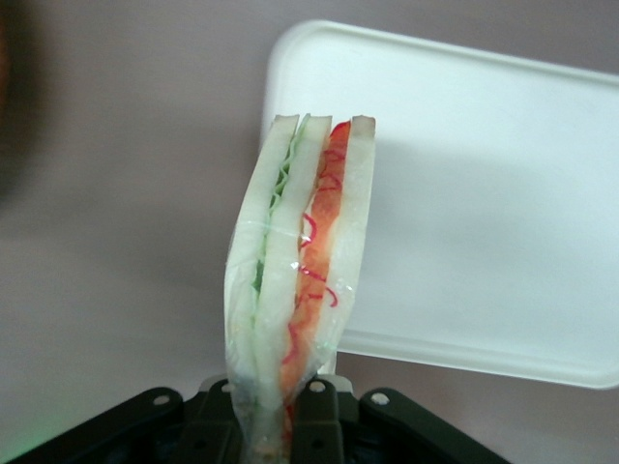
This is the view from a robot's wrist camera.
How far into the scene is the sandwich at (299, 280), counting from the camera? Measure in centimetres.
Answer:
13.0 cm
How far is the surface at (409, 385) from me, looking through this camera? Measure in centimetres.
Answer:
38.2 cm
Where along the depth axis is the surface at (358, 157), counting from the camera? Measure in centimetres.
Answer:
16.1 cm
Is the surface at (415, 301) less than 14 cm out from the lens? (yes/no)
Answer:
No
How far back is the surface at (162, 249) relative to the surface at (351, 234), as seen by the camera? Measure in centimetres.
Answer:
18.7 cm
